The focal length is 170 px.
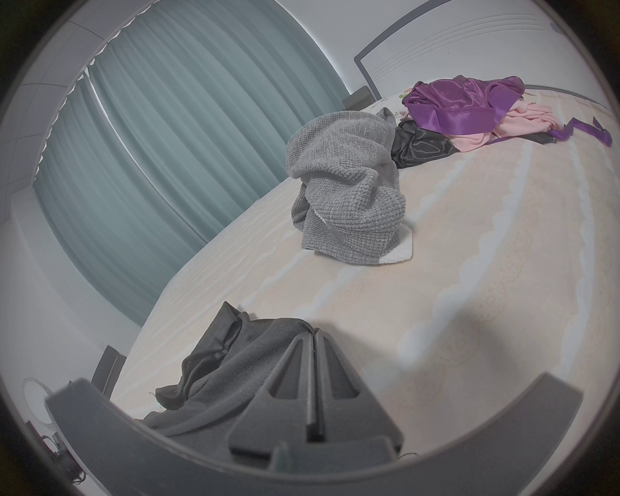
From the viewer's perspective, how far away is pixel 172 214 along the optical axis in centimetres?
110.3

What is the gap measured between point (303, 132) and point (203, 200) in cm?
125.4

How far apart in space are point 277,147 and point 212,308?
1.223 m

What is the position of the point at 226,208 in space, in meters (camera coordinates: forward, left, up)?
(1.210, 0.653, 0.306)

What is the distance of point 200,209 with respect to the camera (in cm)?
115.3

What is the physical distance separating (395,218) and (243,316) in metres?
0.161

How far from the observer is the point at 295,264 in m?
0.201

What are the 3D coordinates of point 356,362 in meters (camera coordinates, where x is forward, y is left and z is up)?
(0.086, -0.028, -0.069)

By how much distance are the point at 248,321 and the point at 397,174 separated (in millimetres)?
264

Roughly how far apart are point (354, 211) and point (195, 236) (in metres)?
1.491

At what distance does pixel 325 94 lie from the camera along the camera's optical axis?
3.497 ft

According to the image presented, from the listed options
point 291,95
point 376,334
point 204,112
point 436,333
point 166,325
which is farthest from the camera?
point 291,95

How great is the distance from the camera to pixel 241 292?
0.750 feet

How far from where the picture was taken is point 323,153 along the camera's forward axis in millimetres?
152

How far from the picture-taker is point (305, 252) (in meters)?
0.208

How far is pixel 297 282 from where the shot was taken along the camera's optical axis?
173mm

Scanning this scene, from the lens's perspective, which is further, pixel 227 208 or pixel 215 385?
pixel 227 208

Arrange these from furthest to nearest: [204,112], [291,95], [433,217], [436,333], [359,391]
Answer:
1. [291,95]
2. [204,112]
3. [433,217]
4. [436,333]
5. [359,391]

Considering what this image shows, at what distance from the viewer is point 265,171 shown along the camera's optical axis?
3.858 feet

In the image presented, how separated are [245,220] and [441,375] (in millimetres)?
730

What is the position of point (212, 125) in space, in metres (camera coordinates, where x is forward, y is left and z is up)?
(0.922, 0.689, 0.873)

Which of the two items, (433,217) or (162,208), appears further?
(162,208)

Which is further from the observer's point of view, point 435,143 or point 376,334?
point 435,143
